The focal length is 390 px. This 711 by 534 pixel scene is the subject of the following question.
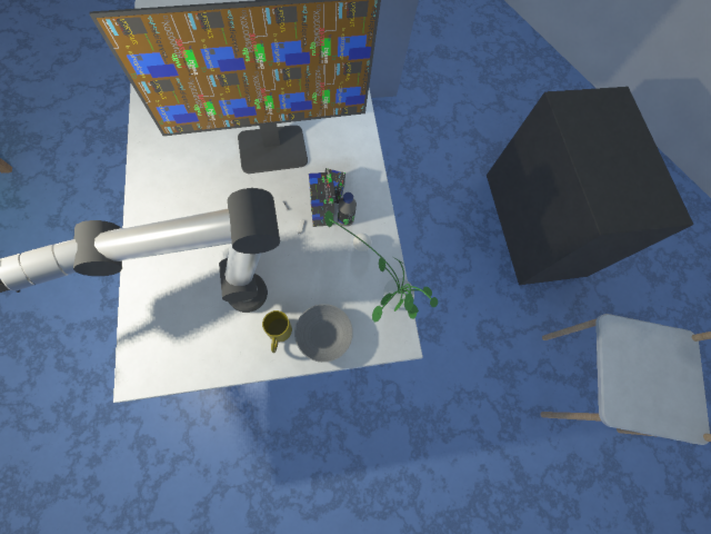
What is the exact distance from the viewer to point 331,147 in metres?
1.330

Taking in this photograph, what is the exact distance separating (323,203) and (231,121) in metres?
0.379

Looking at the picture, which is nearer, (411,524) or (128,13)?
(128,13)

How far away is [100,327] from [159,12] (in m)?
1.570

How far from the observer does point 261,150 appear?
1.293 metres

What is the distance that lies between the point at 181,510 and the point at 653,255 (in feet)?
9.051

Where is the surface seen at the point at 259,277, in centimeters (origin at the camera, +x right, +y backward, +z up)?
(-27.9, -111.9, -3.1)

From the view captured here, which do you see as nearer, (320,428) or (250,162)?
(250,162)

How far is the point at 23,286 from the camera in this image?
78.1cm

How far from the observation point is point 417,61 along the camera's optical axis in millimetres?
2591

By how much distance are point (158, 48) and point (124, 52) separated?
7.4cm

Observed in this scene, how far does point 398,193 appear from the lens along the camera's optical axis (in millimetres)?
2239

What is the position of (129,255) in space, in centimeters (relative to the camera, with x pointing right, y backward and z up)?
(-46.5, -79.3, 2.4)

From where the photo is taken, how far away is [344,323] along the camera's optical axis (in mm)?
1100

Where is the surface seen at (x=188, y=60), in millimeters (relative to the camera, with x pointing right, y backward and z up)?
(-403, -929, 497)

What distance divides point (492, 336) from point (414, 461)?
28.46 inches

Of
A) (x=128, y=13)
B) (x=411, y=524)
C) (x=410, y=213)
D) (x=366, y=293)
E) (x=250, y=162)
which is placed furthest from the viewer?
(x=410, y=213)

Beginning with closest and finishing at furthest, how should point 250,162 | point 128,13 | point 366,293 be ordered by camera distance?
point 128,13 < point 366,293 < point 250,162

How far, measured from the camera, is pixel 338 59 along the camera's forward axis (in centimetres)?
101.3

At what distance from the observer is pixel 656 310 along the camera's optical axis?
210.9 cm

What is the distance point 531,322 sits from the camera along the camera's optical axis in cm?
203.5

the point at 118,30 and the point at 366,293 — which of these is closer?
the point at 118,30

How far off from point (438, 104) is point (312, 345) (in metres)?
1.992
